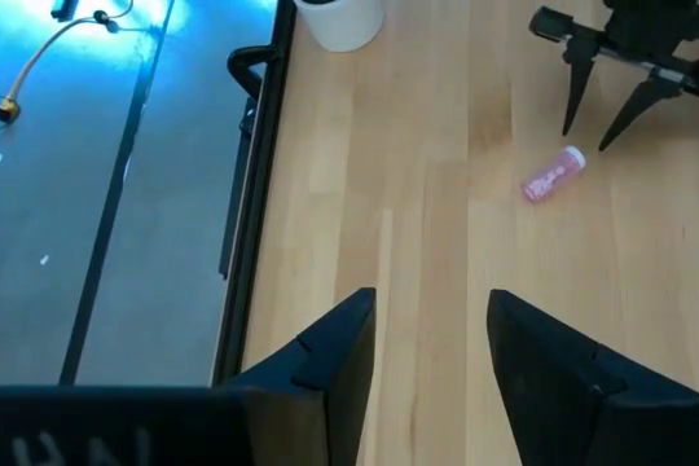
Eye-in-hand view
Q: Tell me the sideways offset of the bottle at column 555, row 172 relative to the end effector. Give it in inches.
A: 6.0 in right.
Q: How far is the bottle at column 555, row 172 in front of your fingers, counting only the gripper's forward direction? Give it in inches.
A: Roughly 12.8 in.
